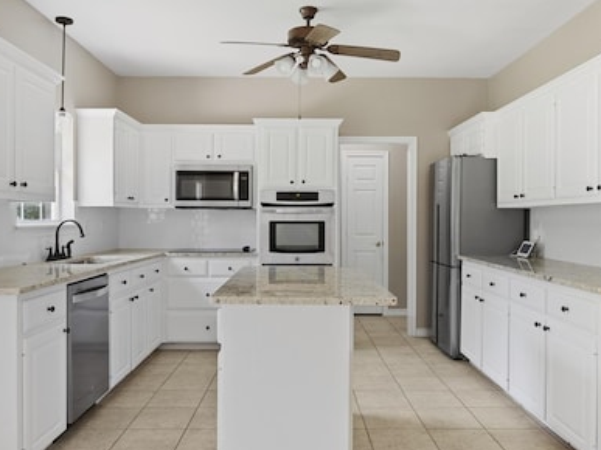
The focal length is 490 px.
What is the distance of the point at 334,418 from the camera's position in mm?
2174

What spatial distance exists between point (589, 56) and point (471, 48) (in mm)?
1097

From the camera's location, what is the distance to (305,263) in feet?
15.7

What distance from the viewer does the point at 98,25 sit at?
3918 mm

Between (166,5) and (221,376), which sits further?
(166,5)

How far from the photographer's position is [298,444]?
2.17 m

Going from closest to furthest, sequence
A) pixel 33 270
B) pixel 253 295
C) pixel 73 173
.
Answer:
pixel 253 295
pixel 33 270
pixel 73 173

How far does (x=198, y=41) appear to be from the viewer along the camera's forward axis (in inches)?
167

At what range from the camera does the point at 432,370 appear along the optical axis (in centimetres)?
420

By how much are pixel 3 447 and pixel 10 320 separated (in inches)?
23.4

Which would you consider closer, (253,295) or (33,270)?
(253,295)

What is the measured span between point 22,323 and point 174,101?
3470 millimetres

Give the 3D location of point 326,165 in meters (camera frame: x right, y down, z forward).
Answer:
(0.26, -0.58, 4.80)

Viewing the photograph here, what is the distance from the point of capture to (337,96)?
5.32 metres

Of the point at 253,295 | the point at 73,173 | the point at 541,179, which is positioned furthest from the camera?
the point at 73,173

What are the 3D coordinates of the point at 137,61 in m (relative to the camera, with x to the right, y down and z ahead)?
(-1.59, -1.60, 4.81)

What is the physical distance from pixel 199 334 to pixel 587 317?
3.33 metres

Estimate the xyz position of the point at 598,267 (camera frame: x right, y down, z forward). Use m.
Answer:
(1.99, 0.28, 3.31)

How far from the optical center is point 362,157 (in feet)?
22.1

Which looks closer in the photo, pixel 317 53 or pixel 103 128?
pixel 317 53

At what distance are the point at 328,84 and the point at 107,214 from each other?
2.67 meters

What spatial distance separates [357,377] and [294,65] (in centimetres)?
244

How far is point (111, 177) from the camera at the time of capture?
14.2ft
